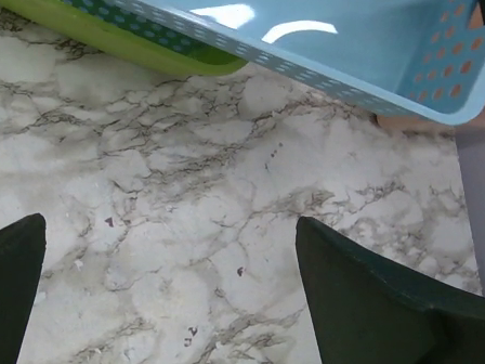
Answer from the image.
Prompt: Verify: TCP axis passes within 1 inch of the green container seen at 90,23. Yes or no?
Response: no

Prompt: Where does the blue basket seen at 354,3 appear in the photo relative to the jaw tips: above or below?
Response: above

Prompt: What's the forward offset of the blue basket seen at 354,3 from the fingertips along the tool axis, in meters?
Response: 0.202 meters

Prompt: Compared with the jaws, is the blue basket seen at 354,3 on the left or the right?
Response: right

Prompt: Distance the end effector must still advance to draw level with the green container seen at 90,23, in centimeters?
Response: 21.0 centimeters

